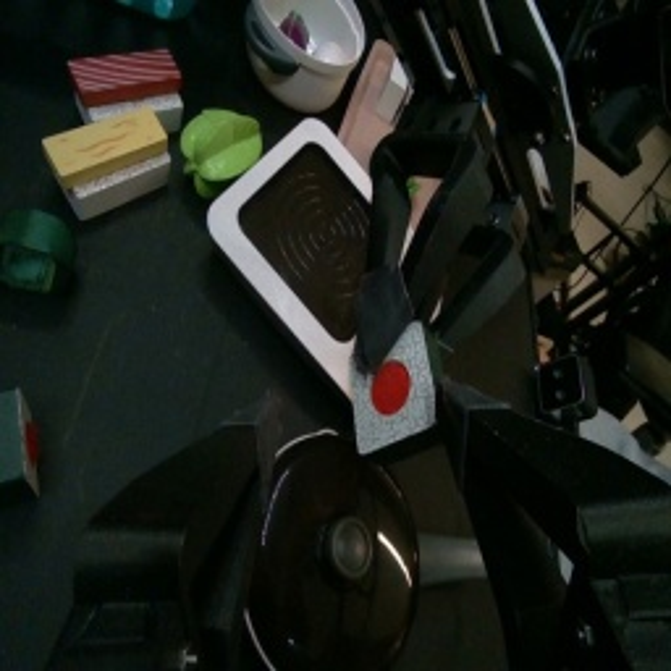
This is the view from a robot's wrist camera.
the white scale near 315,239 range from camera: 31 cm
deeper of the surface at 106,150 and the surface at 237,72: the surface at 237,72
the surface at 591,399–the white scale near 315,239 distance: 27 cm
